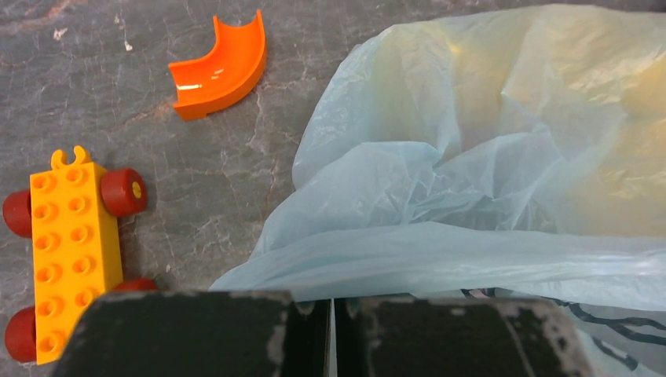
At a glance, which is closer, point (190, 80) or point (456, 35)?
point (456, 35)

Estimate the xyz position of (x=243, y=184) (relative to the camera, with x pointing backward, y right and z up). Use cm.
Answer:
(-21.3, -6.0, 0.4)

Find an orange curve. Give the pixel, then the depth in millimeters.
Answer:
(224, 67), 218 millimeters

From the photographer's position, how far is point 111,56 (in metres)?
0.23

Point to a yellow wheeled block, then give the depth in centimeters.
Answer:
[71, 251], 16.9 centimeters

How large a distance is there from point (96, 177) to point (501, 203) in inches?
8.45

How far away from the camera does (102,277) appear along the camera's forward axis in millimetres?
167

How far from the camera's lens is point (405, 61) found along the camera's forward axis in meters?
0.19

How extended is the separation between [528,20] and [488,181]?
0.10m

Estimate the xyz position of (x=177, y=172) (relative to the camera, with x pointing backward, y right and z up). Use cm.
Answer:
(-21.2, -10.1, 1.1)

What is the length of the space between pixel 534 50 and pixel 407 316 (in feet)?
0.67

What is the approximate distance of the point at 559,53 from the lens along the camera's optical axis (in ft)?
0.60

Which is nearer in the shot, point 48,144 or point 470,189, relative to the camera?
point 470,189

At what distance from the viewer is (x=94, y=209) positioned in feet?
0.58

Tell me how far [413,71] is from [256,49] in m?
0.10

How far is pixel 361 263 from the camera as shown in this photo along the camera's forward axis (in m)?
0.10

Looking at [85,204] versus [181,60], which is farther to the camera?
[181,60]

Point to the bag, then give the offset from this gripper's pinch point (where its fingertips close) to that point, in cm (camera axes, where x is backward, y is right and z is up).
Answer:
(470, 173), offset (-2.4, 6.9, 2.7)

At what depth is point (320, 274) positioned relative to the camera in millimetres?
89

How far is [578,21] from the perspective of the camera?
0.19 meters
